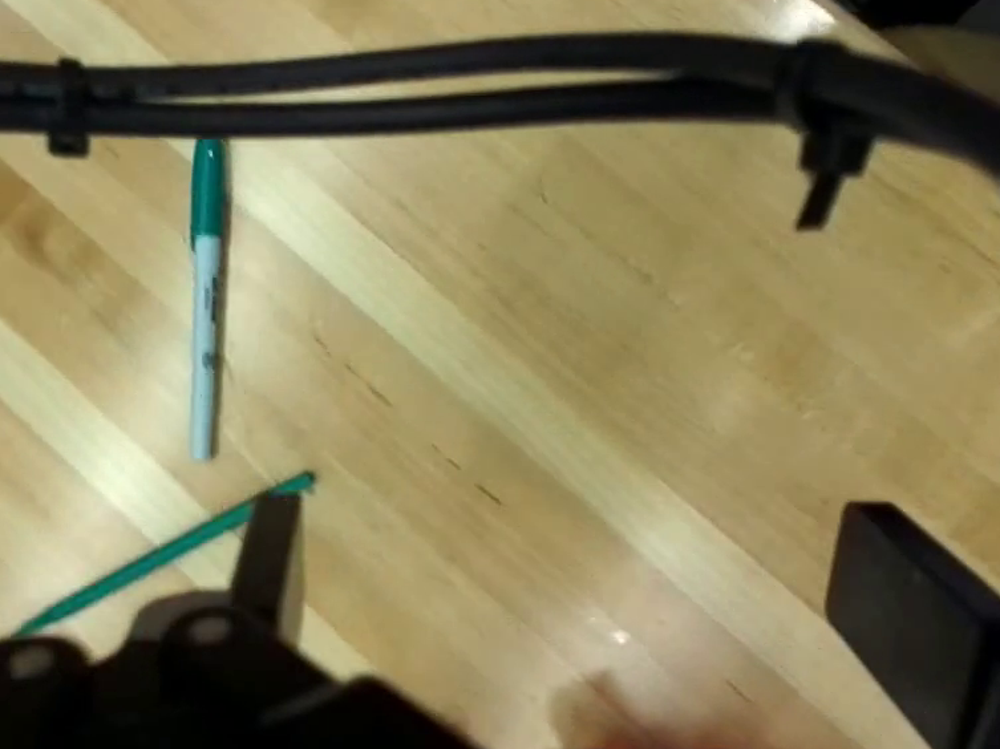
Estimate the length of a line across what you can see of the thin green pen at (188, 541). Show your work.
True size ≈ 15.2 cm
Edge pixels: (15, 634), (314, 474)
Apparent size = √((314 - 15)² + (634 - 474)²) = 339 px
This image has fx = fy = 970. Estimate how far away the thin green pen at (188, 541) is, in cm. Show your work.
Depth = focal length × true size / apparent size = 970 × 15.2 / 339 = 43.5 cm
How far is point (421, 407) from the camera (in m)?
0.396
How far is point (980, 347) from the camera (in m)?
0.360
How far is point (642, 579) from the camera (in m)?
0.381
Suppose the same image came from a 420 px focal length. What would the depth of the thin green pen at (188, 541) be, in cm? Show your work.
Depth = focal length × true size / apparent size = 420 × 15.2 / 339 = 18.8 cm
